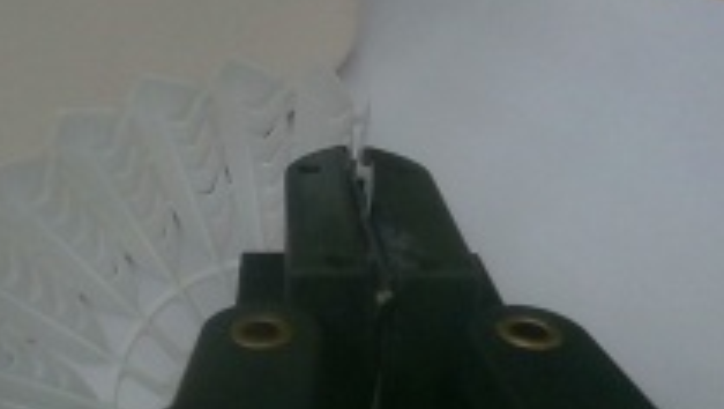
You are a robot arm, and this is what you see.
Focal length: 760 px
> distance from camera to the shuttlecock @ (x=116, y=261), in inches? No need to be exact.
Approx. 6 inches
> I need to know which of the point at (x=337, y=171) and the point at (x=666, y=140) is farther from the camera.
The point at (x=666, y=140)
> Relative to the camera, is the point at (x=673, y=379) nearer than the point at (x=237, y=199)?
No
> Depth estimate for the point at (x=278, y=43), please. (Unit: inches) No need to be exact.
Approx. 11 inches
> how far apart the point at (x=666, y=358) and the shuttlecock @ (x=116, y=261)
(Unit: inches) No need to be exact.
Approx. 7 inches
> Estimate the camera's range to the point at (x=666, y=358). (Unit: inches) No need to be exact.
Approx. 10 inches
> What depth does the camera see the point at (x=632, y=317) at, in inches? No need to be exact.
Approx. 10 inches
